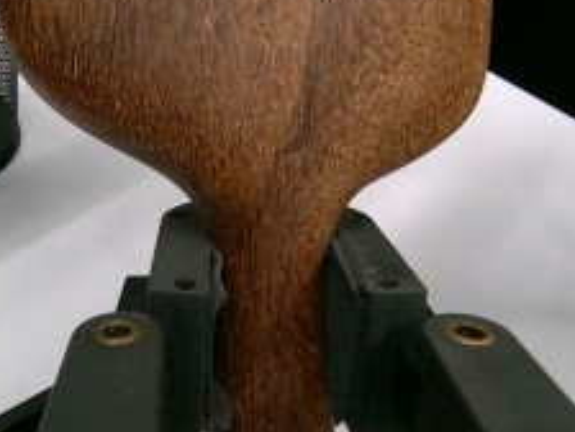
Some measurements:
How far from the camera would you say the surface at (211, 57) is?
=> The camera is 0.088 meters from the surface at (211, 57).
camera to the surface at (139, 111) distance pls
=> Around 0.088 meters.
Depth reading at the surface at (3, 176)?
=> Depth: 0.254 meters.
